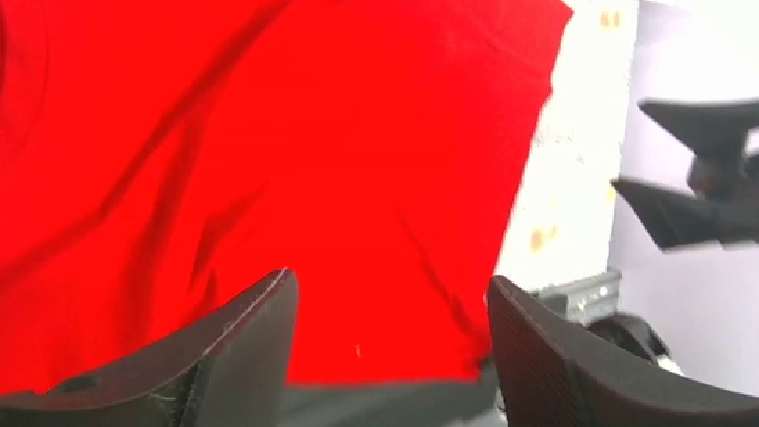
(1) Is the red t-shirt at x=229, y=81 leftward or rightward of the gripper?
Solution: left
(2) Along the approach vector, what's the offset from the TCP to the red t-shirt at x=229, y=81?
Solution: 18.7 centimetres
